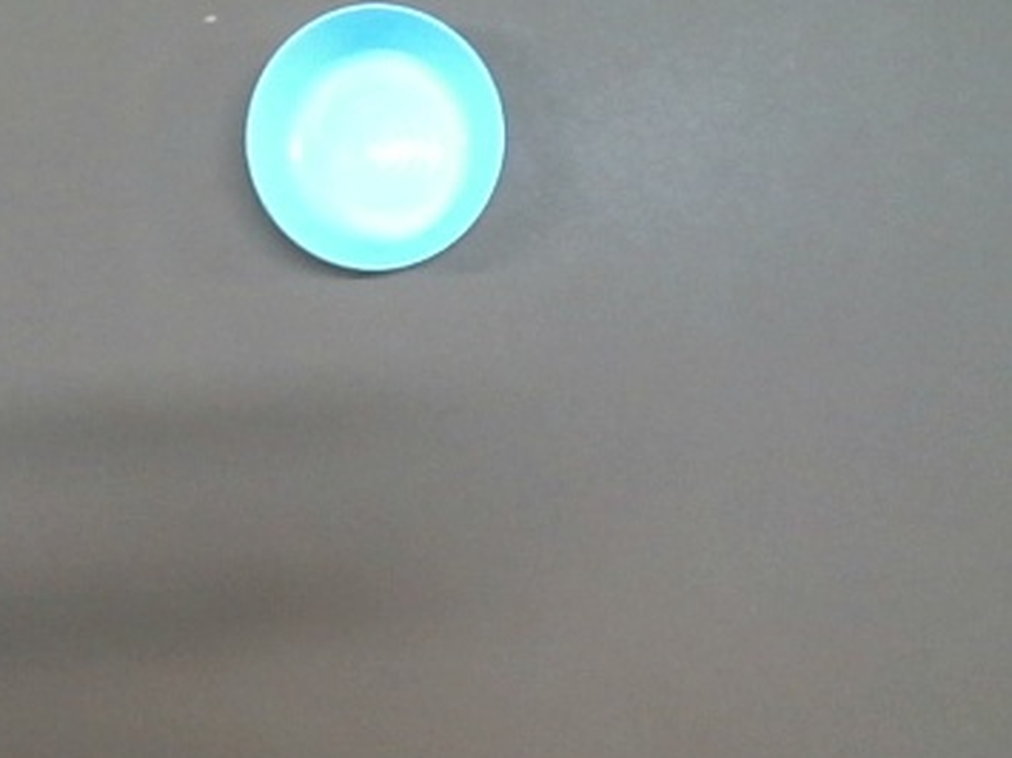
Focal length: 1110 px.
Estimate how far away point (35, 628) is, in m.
0.610
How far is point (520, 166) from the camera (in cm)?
55.2
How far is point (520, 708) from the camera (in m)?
0.610
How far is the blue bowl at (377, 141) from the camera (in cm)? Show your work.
Actual span: about 12.7 cm
Edge pixels: (280, 232), (470, 42)
Span in the image = sqrt((470 - 280)^2 + (232 - 42)^2) = 269 px
Distance = focal length * actual span / span in the image = 1110 * 12.7 / 269 = 52.4 cm
